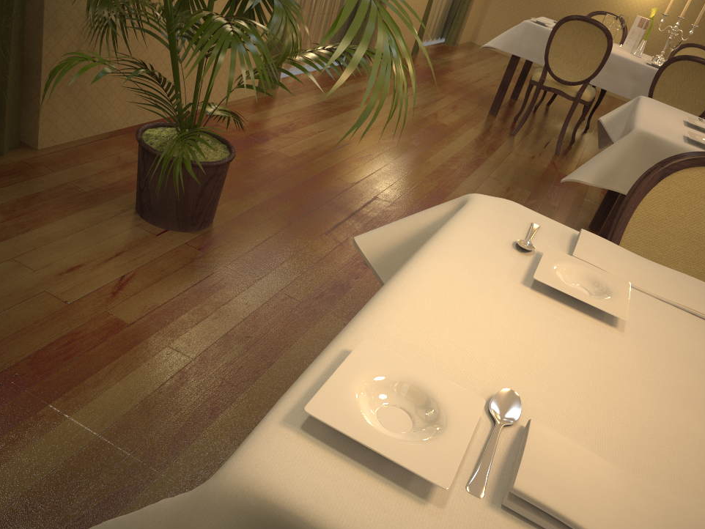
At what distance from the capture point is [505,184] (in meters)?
3.93

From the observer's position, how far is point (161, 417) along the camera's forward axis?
1.61 m

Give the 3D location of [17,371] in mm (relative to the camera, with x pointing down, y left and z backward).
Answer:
(264, 822, -1607)

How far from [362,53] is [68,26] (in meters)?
1.44

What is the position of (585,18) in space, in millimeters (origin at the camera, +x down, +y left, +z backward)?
(-1681, -1596, -4435)

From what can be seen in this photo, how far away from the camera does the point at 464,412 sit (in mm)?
711

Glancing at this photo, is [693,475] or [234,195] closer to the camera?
[693,475]

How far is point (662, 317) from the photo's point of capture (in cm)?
112

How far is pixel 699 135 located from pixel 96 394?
8.23 ft

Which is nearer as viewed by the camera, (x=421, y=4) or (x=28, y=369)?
(x=28, y=369)

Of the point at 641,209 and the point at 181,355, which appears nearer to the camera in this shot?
the point at 641,209

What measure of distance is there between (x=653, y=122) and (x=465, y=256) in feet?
6.85

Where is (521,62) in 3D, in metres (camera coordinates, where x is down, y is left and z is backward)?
(-2.56, -2.15, -8.25)

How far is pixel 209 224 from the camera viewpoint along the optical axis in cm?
248

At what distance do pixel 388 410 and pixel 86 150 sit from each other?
2401mm

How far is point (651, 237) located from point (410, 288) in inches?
36.0

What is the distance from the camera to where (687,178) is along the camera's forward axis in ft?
5.10

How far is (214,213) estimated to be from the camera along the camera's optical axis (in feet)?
8.10

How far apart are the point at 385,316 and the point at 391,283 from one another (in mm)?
109

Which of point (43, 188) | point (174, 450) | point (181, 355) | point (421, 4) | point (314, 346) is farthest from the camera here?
point (421, 4)

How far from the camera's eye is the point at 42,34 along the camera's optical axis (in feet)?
7.85

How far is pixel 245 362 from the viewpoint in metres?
1.88

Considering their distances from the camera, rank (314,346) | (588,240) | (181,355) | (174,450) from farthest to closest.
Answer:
(314,346)
(181,355)
(174,450)
(588,240)
